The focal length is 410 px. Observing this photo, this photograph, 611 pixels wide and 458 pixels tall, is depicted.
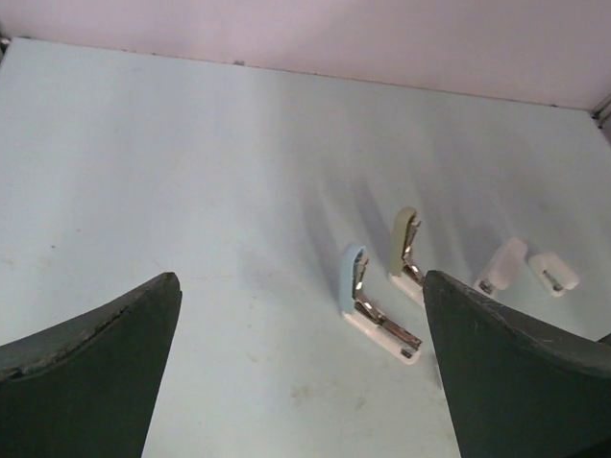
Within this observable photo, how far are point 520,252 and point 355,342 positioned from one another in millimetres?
272

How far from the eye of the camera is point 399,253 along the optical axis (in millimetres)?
498

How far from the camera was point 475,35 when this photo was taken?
72.2cm

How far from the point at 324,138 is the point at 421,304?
0.296m

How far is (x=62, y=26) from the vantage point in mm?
623

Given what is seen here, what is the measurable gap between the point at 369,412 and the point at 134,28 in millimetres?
642

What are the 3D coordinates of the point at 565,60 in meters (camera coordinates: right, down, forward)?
(0.508, -0.329, 0.796)

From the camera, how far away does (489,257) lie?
1.982 feet

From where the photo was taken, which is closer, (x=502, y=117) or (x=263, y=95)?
(x=263, y=95)

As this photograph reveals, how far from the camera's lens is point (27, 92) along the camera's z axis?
1.875 feet

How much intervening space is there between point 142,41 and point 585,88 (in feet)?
2.893

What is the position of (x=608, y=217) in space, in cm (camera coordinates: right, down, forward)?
(53.4, -2.0, 71.8)

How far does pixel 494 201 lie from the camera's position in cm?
67.1

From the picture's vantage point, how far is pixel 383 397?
0.462 m

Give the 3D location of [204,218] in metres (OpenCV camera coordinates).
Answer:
(-0.130, -0.013, 0.529)

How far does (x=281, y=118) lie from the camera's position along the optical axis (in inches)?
25.95

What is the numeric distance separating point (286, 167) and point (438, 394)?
360mm

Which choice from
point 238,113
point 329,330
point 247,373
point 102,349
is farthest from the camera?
point 238,113

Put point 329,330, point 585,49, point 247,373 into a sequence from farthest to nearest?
1. point 585,49
2. point 329,330
3. point 247,373

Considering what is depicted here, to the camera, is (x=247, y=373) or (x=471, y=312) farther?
(x=247, y=373)

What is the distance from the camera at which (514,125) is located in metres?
0.800

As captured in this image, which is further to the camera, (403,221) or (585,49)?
(585,49)

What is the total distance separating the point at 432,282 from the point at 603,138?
37.11 inches
